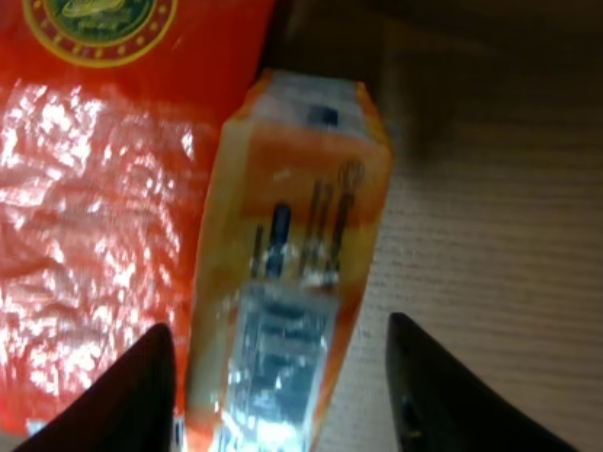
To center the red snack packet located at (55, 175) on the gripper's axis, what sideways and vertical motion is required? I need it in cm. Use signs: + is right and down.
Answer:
-4.3, -3.4
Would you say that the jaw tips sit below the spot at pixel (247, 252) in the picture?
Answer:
yes
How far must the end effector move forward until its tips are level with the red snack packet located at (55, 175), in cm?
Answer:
1.5
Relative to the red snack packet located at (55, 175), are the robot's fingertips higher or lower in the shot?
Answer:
lower
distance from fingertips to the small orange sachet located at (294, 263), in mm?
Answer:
33
